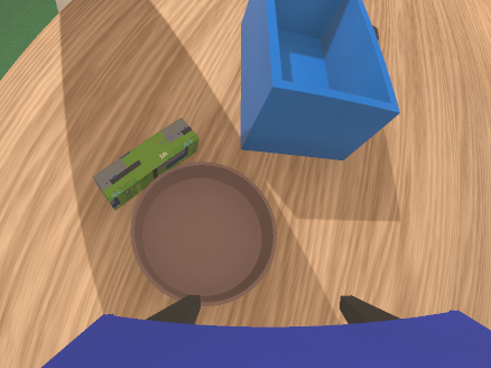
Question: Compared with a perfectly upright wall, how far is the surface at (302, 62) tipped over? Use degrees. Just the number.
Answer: 90

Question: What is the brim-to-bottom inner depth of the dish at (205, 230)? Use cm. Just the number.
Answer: 1.5

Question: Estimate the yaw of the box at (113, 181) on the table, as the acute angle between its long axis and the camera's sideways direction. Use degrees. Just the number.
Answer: 42

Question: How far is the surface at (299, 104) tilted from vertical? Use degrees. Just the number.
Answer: 0

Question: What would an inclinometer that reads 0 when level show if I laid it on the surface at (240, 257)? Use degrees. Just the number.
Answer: 0

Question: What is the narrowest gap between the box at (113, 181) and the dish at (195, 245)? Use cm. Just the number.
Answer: 0.4

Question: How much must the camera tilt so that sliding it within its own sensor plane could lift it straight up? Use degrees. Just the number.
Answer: 66

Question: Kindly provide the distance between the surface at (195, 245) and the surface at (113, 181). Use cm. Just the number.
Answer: 7.1

